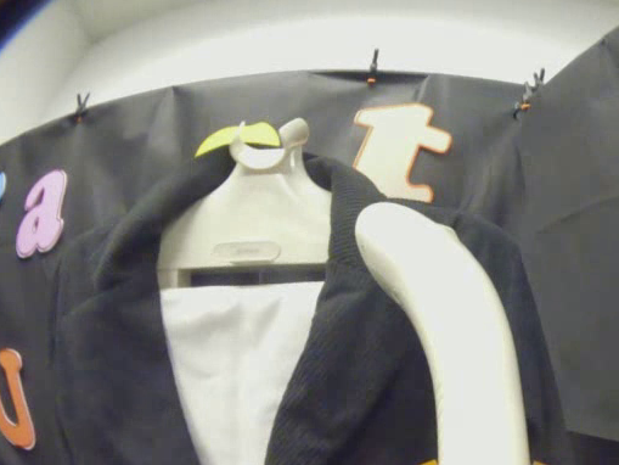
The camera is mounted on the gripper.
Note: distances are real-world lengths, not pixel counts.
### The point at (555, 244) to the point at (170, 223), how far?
59.4 cm

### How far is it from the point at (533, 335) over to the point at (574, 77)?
63.4 cm

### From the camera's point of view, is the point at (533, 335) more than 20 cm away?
yes

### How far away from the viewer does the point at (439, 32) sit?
86.6 cm

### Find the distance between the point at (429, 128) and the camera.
79.7 cm

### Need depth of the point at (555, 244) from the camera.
57.2 cm

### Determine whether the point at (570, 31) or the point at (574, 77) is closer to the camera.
the point at (574, 77)

